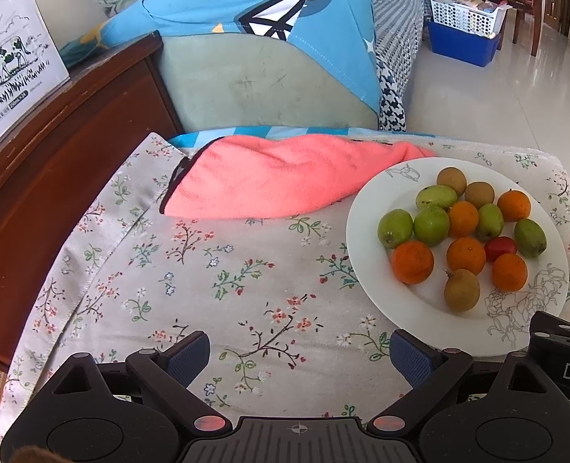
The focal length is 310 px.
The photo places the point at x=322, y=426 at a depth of 56 millimetres.
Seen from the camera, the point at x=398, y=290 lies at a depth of 208 millimetres.
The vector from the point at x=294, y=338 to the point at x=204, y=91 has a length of 384 millimetres.
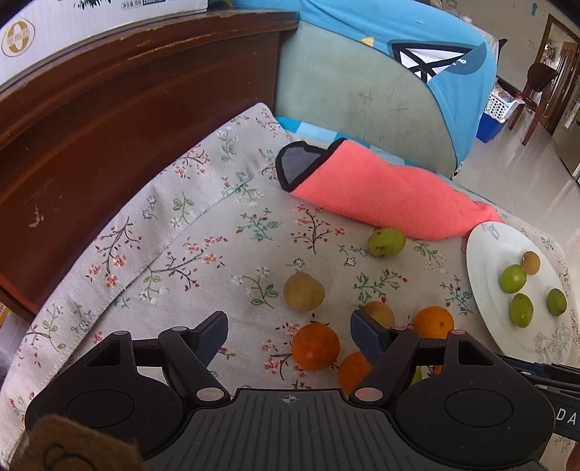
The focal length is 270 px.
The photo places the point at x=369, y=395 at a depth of 60 millimetres.
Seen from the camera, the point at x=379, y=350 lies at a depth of 101 millimetres.
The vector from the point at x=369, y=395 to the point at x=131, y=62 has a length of 236 millimetres.
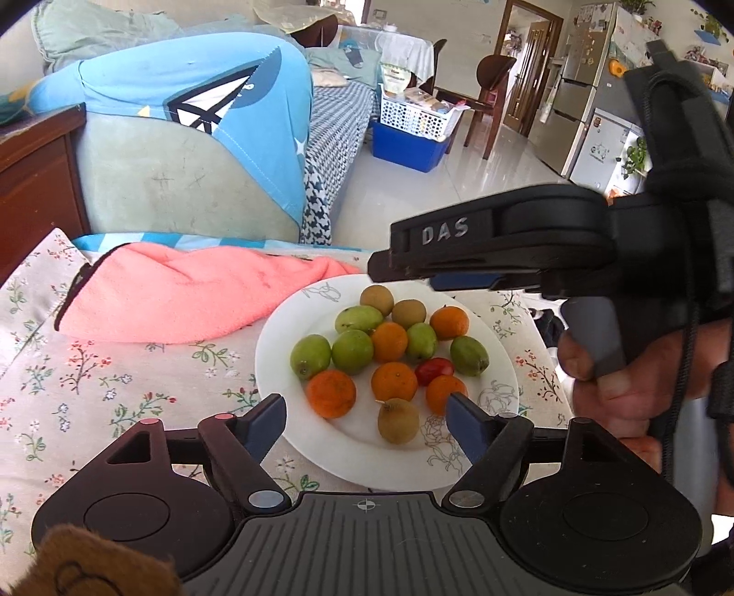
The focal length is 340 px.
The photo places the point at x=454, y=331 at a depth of 278 millimetres.
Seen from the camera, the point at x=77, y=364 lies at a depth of 206 millimetres.
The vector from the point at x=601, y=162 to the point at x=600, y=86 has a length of 736 millimetres.
